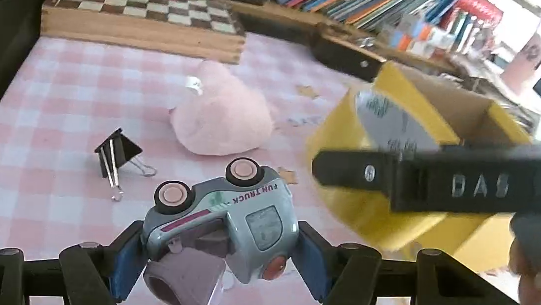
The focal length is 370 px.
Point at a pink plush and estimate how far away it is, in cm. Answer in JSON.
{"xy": [222, 117], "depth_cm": 32.2}
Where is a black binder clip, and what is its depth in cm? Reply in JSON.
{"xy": [118, 150], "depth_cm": 28.0}
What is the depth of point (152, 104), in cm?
39.7
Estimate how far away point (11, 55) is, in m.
0.377
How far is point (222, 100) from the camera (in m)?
0.317
